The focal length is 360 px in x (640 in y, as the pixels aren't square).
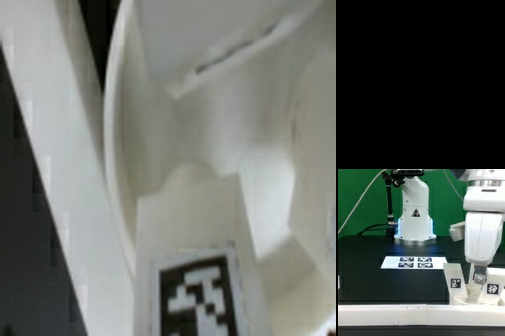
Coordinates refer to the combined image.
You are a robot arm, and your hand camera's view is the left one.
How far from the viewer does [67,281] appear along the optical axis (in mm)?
169

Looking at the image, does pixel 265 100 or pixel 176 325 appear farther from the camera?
pixel 265 100

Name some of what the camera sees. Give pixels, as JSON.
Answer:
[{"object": "seat", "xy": [162, 194]}]

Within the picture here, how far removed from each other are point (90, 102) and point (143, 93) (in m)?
0.023

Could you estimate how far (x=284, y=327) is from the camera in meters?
0.142

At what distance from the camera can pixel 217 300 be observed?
100 mm

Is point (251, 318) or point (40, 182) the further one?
point (40, 182)

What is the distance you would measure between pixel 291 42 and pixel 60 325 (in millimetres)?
124

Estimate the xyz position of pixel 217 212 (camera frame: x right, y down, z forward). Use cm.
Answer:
(1.6, 0.8, 11.9)

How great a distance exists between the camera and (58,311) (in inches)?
6.74

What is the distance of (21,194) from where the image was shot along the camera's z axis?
0.528 ft

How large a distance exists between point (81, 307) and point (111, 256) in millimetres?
17

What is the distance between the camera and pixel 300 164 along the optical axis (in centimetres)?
12.5

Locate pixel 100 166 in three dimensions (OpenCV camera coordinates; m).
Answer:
(-0.024, 0.000, 0.129)

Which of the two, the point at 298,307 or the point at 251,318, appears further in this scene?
the point at 298,307

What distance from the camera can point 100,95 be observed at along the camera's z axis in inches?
5.53

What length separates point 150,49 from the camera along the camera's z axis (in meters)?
0.060

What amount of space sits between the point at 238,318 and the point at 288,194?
6.5cm
